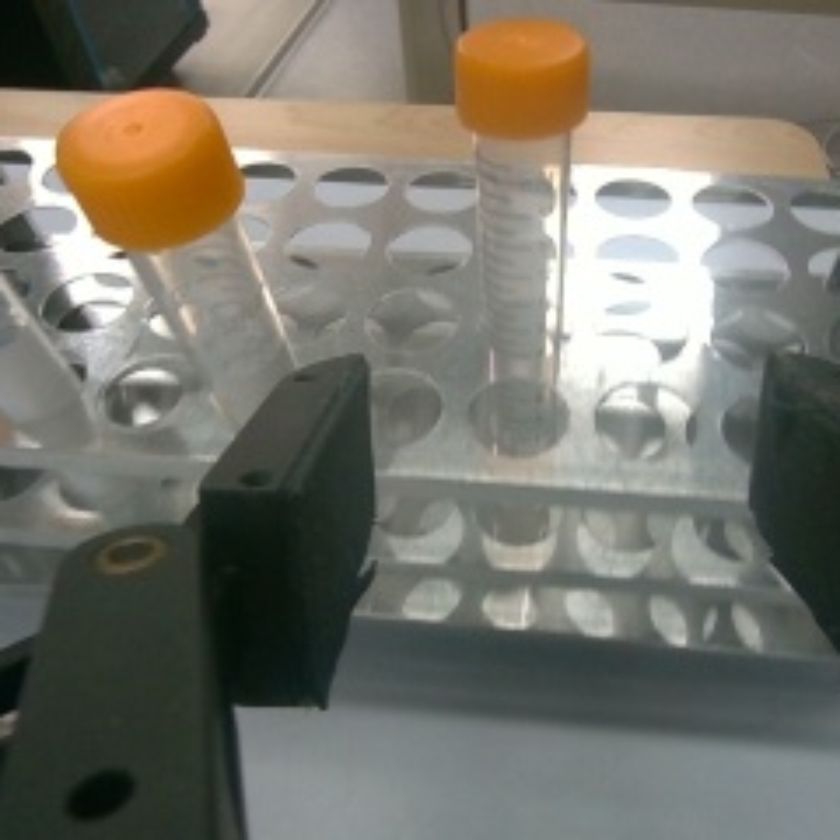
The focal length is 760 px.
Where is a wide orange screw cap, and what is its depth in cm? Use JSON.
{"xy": [148, 166], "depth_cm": 9.2}
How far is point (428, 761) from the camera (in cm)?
16.9
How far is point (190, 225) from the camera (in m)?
0.097
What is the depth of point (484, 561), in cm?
15.6
